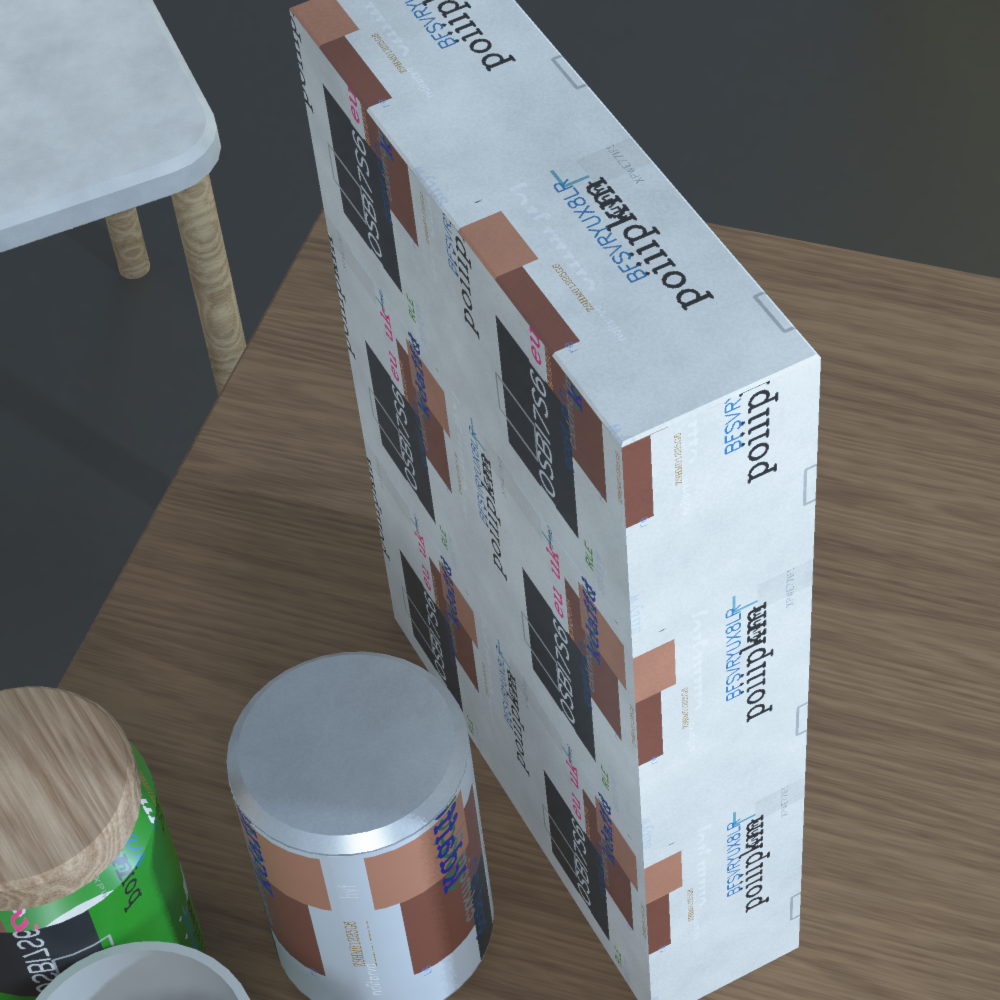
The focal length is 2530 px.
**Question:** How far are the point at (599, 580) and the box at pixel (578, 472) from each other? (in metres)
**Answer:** 0.037

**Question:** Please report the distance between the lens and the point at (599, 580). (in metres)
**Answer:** 0.663

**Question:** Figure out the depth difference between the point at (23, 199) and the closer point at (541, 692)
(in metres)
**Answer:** 0.878

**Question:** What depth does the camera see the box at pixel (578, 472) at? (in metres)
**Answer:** 0.640

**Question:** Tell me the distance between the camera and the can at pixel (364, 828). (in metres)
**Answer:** 0.745

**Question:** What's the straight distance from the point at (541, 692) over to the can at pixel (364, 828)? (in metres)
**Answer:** 0.070

